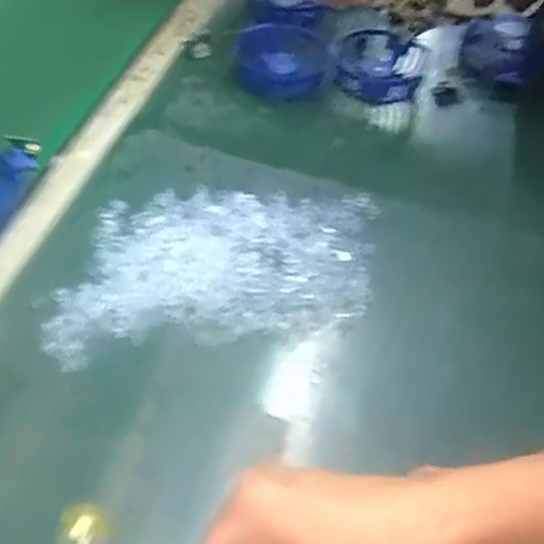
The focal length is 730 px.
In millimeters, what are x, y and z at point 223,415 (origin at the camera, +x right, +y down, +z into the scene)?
(-31, 89, 462)

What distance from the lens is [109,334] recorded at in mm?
487

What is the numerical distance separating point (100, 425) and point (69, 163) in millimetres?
250

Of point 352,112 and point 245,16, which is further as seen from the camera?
point 245,16

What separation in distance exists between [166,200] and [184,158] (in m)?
0.055

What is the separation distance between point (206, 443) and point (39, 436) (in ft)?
0.330

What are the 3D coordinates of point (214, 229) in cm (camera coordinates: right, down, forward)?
(-4.4, -3.2, 54.9)

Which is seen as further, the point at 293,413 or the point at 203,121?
the point at 203,121

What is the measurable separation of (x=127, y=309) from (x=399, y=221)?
235mm

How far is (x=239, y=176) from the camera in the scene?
0.599m

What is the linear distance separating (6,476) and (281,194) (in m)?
0.294

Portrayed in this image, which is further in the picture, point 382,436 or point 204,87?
point 204,87

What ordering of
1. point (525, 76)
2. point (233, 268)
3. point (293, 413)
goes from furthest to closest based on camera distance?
1. point (525, 76)
2. point (233, 268)
3. point (293, 413)

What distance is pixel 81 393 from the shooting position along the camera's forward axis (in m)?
0.460

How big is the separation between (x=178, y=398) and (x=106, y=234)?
14.6 centimetres

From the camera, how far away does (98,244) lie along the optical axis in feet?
1.745

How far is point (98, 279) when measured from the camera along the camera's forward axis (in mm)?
511

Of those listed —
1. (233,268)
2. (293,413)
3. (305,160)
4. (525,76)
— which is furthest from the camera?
(525,76)

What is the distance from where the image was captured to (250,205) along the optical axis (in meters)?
0.570

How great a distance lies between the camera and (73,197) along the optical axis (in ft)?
1.849

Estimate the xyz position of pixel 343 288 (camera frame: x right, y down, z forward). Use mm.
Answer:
(50, 12, 532)

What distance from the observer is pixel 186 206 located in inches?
22.19

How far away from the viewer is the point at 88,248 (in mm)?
528
